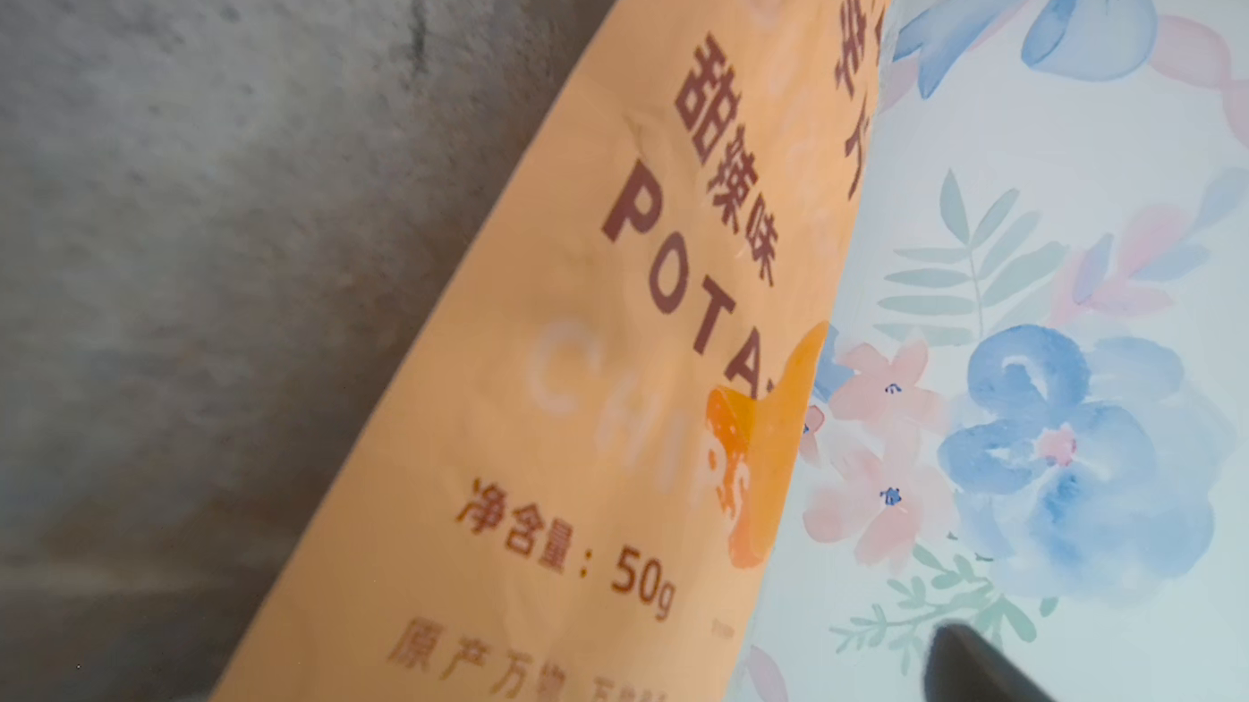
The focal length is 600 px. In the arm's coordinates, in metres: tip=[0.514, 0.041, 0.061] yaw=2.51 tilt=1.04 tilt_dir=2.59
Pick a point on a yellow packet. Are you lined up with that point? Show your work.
Yellow packet: at (474, 679)
Going straight down, the gripper lands at: (636, 646)
Gap right in the image ≈ -0.026 m
Gap up in the image ≈ 0.018 m (measured in the arm's xy plane; from this camera angle, the point appears below the landing spot)
Image right, in the arm's axes = (cos(yaw), sin(yaw)) = (cos(2.51), sin(2.51)) = (-0.807, 0.590)
Image up, in the arm's axes = (-sin(yaw), cos(yaw)) = (-0.590, -0.807)
Move = gap right · image right + gap up · image up = -0.026 · (-0.807, 0.590) + 0.018 · (-0.590, -0.807) = (0.010, -0.030) m
New position = tip + move = (0.514, 0.041) + (0.010, -0.030) = (0.524, 0.011) m
Length of the move = √(0.010² + (-0.030)²) = 0.032 m
Lined up (within 0.02 m)? 0.032 ≥ 0.02, so no
